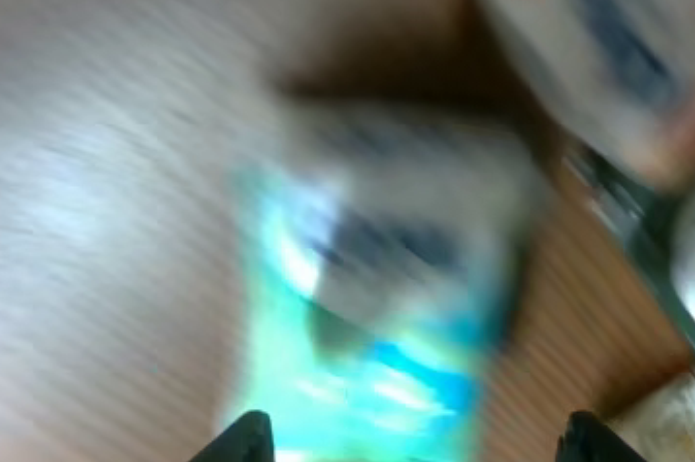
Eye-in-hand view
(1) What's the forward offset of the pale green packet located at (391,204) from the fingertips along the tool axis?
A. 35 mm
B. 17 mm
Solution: A
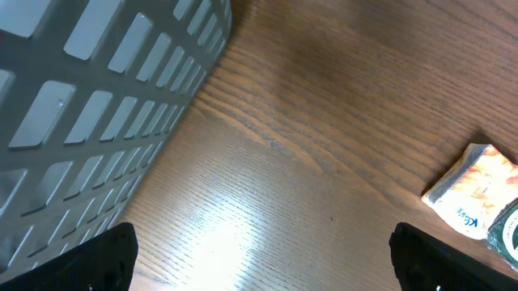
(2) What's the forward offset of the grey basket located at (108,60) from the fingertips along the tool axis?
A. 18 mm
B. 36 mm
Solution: B
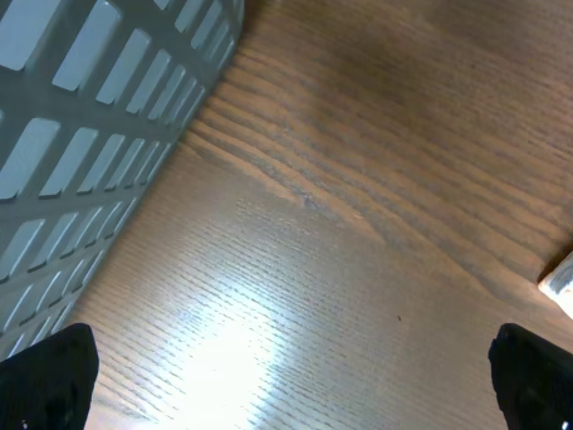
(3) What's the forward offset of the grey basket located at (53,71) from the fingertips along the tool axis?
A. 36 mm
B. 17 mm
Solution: A
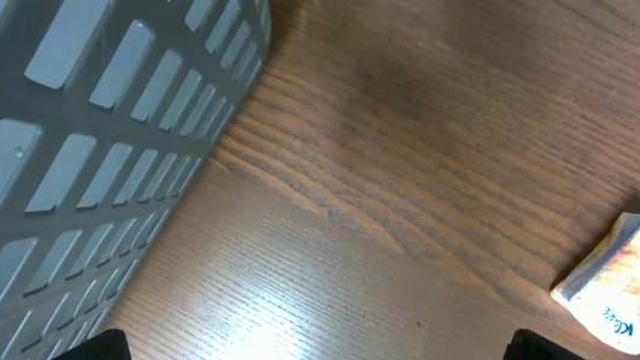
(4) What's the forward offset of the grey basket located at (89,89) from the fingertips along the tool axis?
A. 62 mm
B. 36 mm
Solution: B
